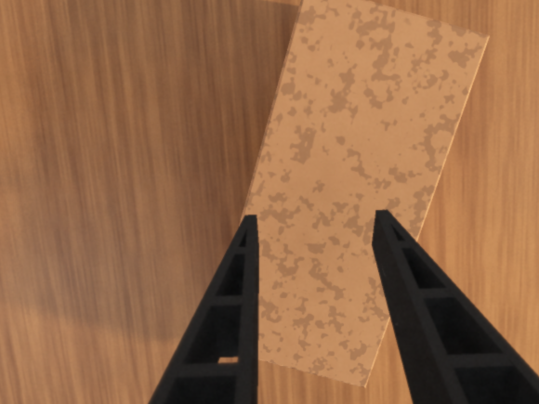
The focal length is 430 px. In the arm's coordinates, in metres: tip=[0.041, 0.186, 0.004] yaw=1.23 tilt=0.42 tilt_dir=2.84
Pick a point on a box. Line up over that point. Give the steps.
Box: at (347, 163)
Where the gripper would land: (311, 212)
Gap right in the image ≈ 0.012 m
Gap up in the image ≈ 0.015 m
Image right, in the arm's axes = (cos(yaw), sin(yaw)) = (cos(1.23), sin(1.23)) = (0.334, 0.942)
Image up, in the arm's axes = (-sin(yaw), cos(yaw)) = (-0.942, 0.334)
Move = gap right × image right + gap up × image up = 0.012 × (0.334, 0.942) + 0.015 × (-0.942, 0.334) = (-0.010, 0.016) m
Goal = tip + move = (0.041, 0.186) + (-0.010, 0.016) = (0.031, 0.202) m
Length of the move = √((-0.010)² + 0.016²) = 0.019 m
Lined up to begin with (within 0.02 m)? 0.019 < 0.02, so yes
